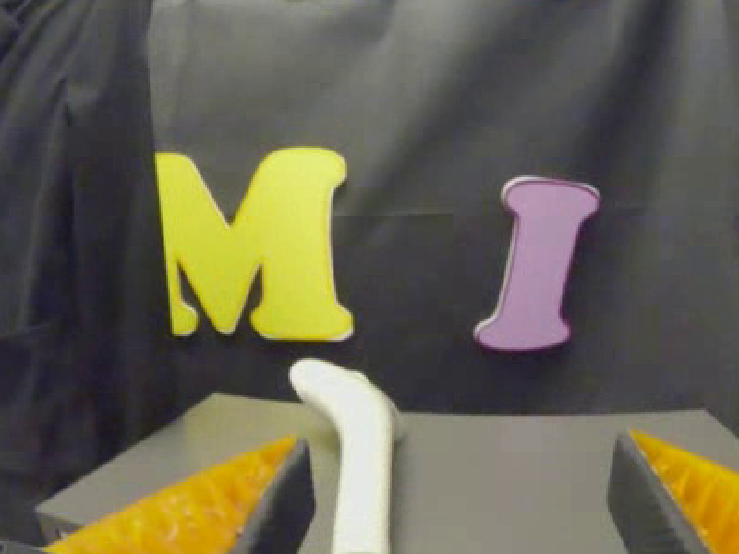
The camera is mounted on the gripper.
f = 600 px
* **closest between the spot at 603,410 and the spot at 405,464:** the spot at 405,464
* **the spot at 241,167 → the spot at 603,410 length:** 70cm
* **deeper object, the spot at 226,124 vs the spot at 132,165:** the spot at 226,124
* **lens-to-spot at 241,167 distance:** 86cm
* **depth of the spot at 326,257:** 85cm
* **camera range to the spot at 218,425:** 54cm
